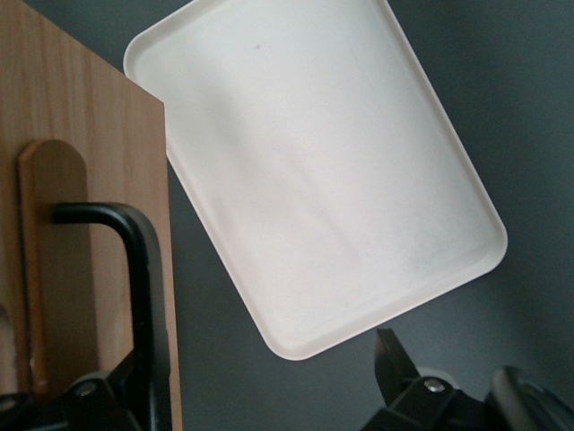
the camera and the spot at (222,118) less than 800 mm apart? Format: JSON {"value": true}
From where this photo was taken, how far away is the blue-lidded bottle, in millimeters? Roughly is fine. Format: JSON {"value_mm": null}
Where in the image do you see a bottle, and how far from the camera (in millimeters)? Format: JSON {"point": null, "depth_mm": null}
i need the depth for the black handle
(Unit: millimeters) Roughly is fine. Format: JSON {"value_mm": 112}
